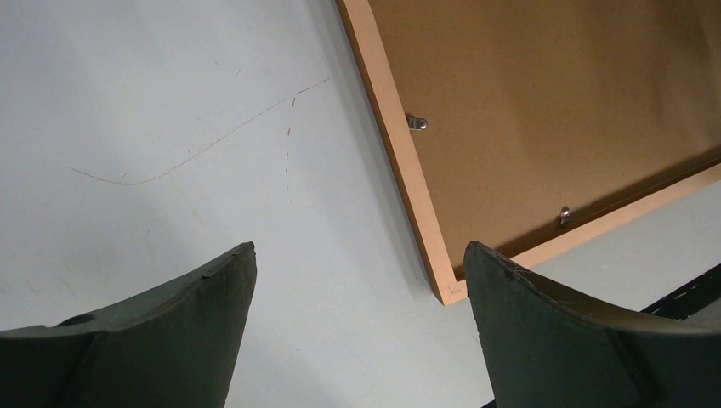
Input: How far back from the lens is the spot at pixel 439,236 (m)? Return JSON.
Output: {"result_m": 0.263}
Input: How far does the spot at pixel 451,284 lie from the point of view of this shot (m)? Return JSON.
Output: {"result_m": 0.273}
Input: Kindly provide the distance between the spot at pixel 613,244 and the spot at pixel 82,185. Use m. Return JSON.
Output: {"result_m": 0.410}
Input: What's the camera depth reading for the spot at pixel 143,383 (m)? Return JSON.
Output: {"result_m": 0.073}
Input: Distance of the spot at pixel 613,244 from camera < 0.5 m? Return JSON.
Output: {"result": true}
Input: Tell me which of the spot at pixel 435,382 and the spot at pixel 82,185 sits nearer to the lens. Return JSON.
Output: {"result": "spot at pixel 82,185"}
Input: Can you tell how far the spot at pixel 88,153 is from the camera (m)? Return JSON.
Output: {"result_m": 0.220}
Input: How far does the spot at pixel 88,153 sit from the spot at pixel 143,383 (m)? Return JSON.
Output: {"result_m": 0.203}
